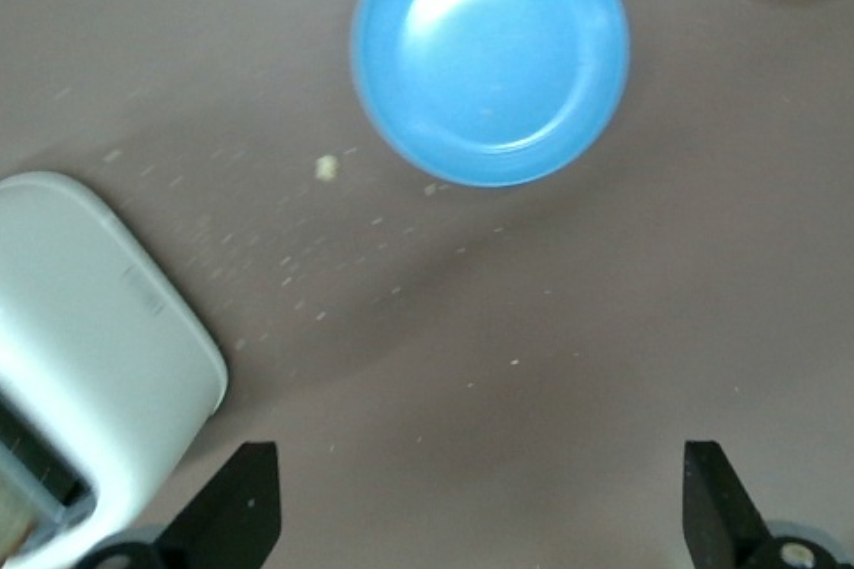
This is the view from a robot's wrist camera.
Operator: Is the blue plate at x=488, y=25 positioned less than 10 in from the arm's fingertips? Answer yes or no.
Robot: no
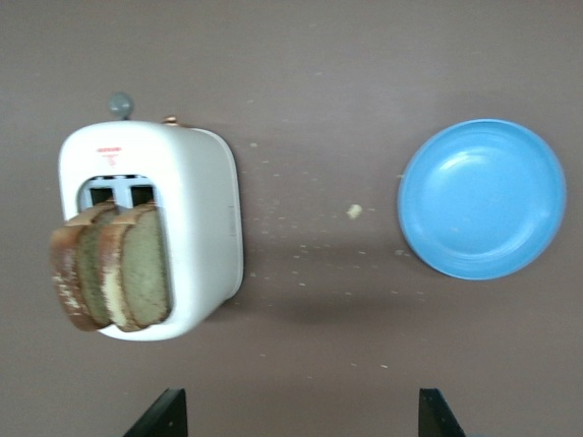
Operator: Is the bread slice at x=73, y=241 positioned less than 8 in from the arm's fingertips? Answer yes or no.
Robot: no
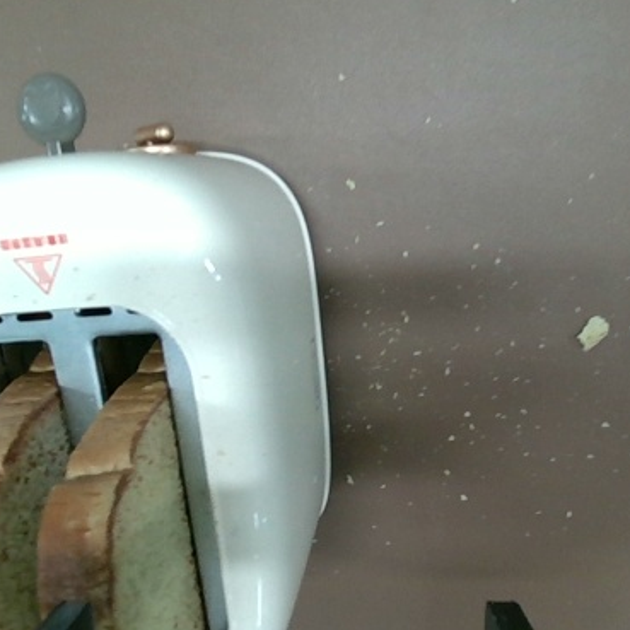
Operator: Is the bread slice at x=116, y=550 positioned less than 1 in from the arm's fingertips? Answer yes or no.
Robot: no
